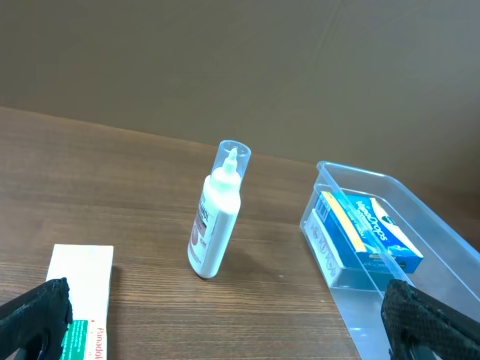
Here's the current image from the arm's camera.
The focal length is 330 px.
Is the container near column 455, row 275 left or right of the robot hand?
Right.
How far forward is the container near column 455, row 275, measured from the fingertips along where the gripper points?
0.197m.
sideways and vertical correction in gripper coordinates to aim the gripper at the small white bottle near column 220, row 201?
Left 0.007m and down 0.071m.
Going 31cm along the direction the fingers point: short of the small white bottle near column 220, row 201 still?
Nope.
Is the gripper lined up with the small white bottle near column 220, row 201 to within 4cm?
Nope.
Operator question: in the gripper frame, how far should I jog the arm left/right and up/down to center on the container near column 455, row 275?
Right 0.245m and down 0.173m.
